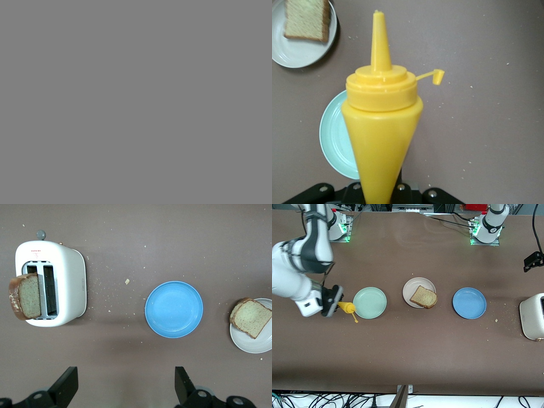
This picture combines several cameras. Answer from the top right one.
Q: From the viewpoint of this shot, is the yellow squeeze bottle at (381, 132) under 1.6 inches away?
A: no
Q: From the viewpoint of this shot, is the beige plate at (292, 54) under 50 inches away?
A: yes
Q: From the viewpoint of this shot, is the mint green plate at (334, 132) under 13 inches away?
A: no
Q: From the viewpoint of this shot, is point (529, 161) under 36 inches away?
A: yes
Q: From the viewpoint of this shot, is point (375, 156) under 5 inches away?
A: yes
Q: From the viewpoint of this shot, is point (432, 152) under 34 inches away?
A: yes
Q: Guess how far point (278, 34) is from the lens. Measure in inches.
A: 18.9
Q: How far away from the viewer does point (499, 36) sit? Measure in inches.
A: 16.2
